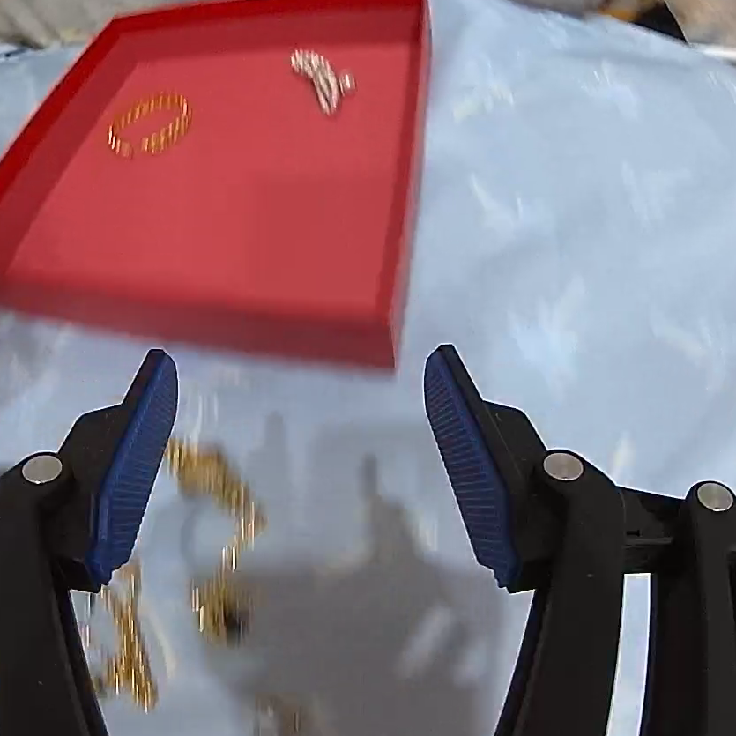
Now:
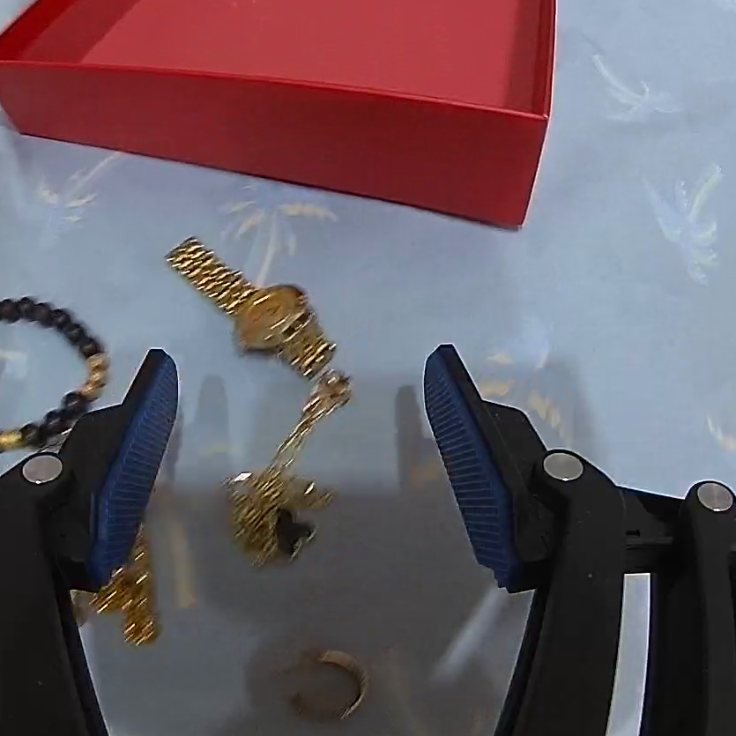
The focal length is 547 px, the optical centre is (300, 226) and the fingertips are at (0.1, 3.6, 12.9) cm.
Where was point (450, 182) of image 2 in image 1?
[336, 337]
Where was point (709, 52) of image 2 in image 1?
[584, 153]
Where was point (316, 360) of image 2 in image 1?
[243, 498]
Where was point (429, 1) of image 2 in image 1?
[321, 146]
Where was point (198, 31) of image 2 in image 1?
[122, 197]
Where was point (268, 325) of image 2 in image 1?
[203, 477]
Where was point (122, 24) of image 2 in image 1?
[56, 192]
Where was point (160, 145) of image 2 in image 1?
[100, 316]
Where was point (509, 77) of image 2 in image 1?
[388, 228]
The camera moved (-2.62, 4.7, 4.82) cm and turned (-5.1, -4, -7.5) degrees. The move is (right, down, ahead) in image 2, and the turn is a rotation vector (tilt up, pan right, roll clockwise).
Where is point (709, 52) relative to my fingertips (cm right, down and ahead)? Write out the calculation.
Same point in image 1: (584, 153)
Lens distortion: too large to triangulate
Depth by eye ≈ 21.2 cm
Right of the camera ≈ 21.0 cm
Down from the camera ≈ -9.0 cm
Offset = (right, down, depth) - fingertips = (21.0, -9.0, 21.2) - (0.1, 3.6, 12.9) = (20.9, -12.6, 8.3) cm
Would closing now pinch that exact spot? no
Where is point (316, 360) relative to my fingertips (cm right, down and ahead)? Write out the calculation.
Same point in image 1: (243, 498)
Lens distortion: too large to triangulate
Depth by eye ≈ 14.9 cm
Right of the camera = (x - centre x) * depth / focal length = (316 - 300) * 14.9 / 547 = 0.4 cm
Down from the camera = (y - centre y) * depth / focal length = (360 - 226) * 14.9 / 547 = 3.7 cm
Offset = (right, down, depth) - fingertips = (0.4, 3.7, 14.9) - (0.1, 3.6, 12.9) = (0.3, 0.1, 2.0) cm
Would closing now pinch that exact spot? no
